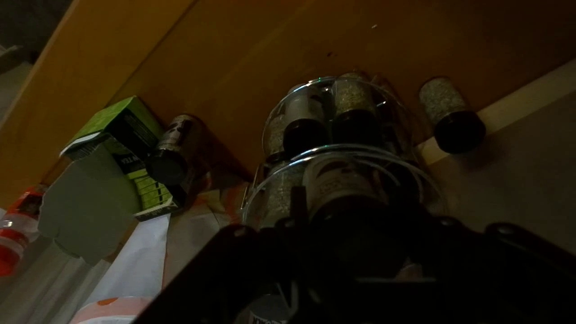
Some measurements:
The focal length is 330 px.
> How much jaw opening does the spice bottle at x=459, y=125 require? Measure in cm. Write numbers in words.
Four centimetres
